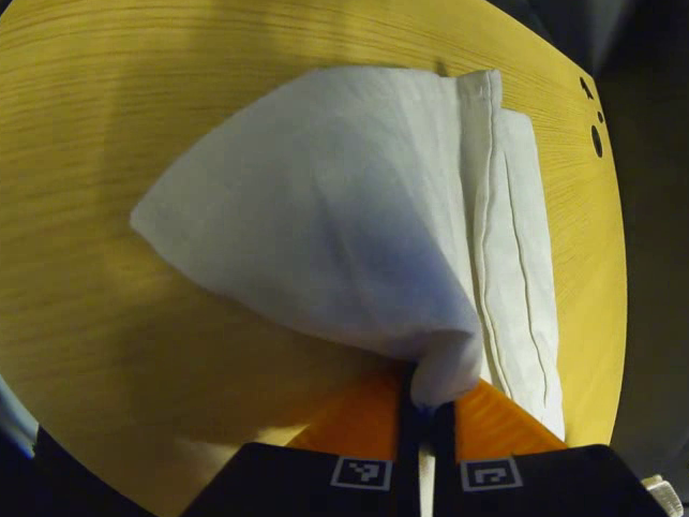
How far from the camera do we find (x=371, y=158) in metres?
0.132

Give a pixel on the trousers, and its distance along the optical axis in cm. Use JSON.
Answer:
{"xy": [344, 211], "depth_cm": 12.6}

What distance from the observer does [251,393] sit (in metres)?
0.116

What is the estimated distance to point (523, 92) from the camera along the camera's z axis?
233 mm

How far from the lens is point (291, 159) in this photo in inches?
4.58

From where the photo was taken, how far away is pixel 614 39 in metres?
0.347

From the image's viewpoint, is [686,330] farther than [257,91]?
Yes

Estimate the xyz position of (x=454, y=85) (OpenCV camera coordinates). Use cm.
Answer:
(5.9, -11.3, 16.6)

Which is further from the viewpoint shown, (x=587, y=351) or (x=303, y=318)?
(x=587, y=351)

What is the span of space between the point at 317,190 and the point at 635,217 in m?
0.656

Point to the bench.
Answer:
(98, 147)

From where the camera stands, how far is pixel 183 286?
0.106 metres

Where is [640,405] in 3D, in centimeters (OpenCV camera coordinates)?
(67.1, 45.6, 53.3)

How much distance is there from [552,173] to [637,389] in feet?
2.369

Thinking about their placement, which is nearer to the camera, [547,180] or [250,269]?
[250,269]

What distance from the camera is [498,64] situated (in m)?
0.208

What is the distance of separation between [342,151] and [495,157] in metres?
0.112

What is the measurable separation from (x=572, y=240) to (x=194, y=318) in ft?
1.115

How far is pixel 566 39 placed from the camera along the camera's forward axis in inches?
15.91
